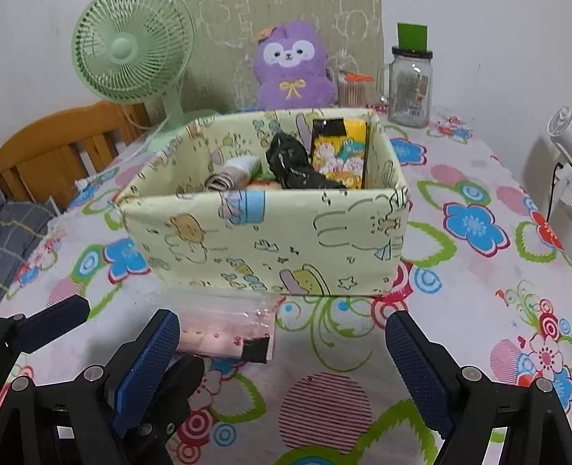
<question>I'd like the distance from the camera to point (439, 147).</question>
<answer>~38.9 centimeters</answer>
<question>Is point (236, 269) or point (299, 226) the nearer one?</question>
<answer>point (299, 226)</answer>
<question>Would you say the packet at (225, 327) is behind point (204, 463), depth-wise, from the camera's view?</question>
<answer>yes</answer>
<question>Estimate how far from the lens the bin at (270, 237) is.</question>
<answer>~17.5 centimeters</answer>
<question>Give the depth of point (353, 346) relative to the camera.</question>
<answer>~18.6 centimeters</answer>
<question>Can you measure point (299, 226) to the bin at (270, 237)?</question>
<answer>~2.0 centimeters</answer>
